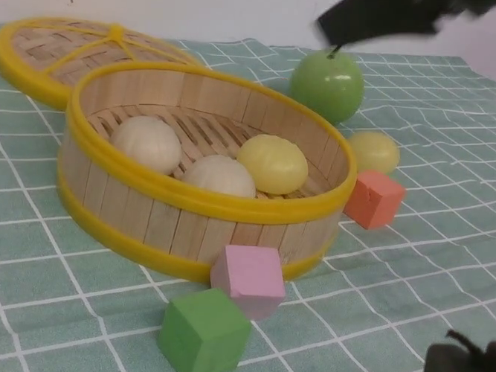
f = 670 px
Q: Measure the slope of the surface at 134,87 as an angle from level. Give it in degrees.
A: 88°
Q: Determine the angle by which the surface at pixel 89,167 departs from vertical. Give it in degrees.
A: 0°
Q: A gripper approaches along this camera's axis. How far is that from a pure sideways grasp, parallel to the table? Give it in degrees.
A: 27°
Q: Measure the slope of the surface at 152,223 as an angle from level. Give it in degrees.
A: 90°
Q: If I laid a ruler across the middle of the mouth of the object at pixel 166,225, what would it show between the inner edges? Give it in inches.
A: 8 inches
